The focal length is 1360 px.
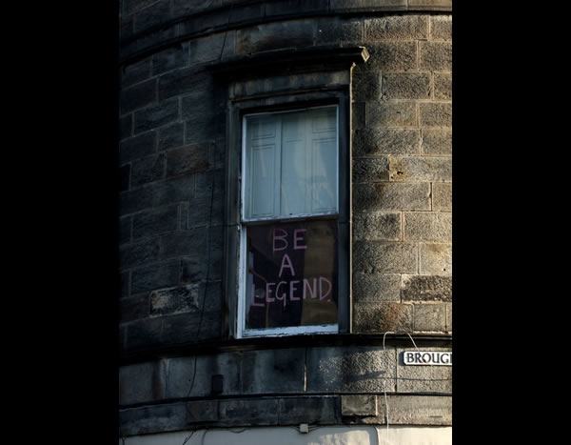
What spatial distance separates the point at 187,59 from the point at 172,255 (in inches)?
76.5

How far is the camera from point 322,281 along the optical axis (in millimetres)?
12141

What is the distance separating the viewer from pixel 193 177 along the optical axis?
1273cm

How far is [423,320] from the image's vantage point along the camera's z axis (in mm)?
11789

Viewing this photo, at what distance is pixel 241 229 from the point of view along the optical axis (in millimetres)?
12461

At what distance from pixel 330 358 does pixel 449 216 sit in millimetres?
1654

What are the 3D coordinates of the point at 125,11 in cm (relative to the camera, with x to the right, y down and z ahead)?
(-163, -214, 1380)

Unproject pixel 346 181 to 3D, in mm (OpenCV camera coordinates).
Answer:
(550, -366, 12172)

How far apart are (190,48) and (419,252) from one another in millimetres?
3085

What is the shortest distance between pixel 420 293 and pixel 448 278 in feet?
0.95

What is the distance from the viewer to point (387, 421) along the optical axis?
11500 mm

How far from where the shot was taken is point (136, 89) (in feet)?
44.1

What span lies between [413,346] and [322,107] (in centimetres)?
240

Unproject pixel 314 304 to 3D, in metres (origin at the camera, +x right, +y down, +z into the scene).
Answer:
(0.26, 0.73, 12.11)

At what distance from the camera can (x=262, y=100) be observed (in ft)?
41.3

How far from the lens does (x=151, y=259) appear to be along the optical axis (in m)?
12.8

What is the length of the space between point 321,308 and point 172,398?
1.57 metres

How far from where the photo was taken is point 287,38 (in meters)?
12.7
